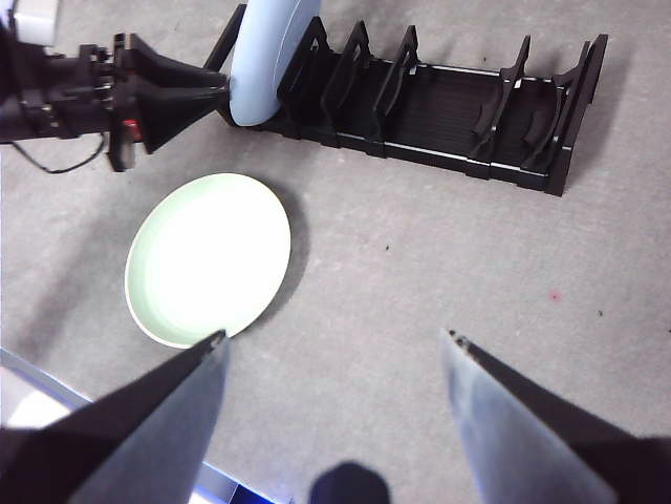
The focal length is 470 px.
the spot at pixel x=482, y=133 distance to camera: 18.4 in.
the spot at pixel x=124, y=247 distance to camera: 22.7 in.
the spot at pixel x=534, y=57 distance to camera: 19.7 in.
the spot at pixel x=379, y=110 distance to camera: 17.9 in.
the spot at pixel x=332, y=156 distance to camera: 21.0 in.
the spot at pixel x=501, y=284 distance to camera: 16.8 in.
